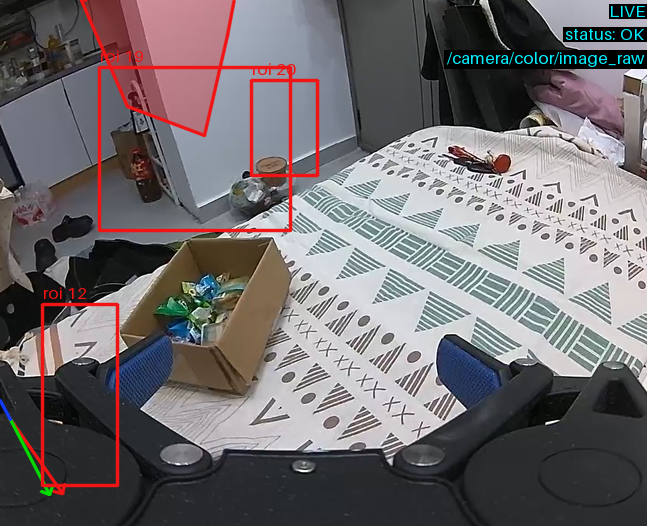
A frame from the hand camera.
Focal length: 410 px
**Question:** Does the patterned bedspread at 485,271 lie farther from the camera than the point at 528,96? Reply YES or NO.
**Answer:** NO

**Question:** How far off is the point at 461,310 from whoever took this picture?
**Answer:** ~0.524 meters

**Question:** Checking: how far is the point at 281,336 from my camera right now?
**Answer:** ~0.557 meters

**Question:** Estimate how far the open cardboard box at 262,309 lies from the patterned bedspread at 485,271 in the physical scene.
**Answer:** ~0.324 meters

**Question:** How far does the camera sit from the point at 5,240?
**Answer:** ~0.829 meters

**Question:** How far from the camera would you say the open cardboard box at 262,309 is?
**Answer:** ~0.520 meters

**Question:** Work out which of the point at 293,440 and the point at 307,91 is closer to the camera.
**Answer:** The point at 293,440

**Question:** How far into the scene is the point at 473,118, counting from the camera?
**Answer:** ~1.008 meters

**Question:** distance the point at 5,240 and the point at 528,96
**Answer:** ~1.499 meters

